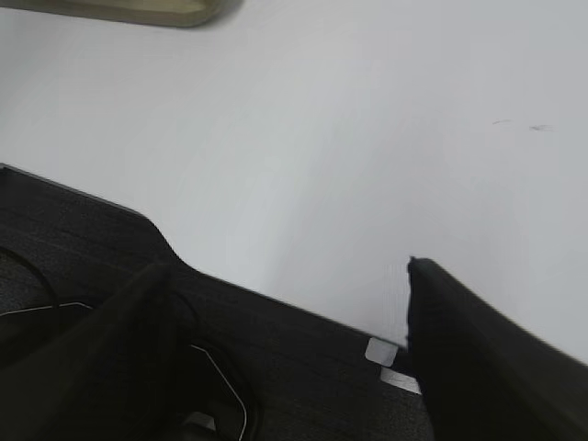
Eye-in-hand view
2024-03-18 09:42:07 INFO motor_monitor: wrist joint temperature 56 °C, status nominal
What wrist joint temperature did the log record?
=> 56 °C
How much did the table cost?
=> The photo can't tell me what the table cost.
how about the surface at <446, 152>, is it farther than 0.2 m from the camera
=> yes
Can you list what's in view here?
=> A white surface, part of an olive-coloured object, a dark floor, some cables, small pale objects below and two dark gripper fingers.
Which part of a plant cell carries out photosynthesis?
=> The chloroplast
How long would a straight line from the surface at <242, 144> to the dark floor located at <303, 357> be? Round it.
=> 0.85 m
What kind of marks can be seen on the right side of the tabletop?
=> Short, thin dark scuffs
In this picture, how far from the camera is the surface at <186, 246>? Round it.
=> 0.31 m
Is the dark floor located at <303, 357> less than 0.5 m away from where the picture was taken?
=> no
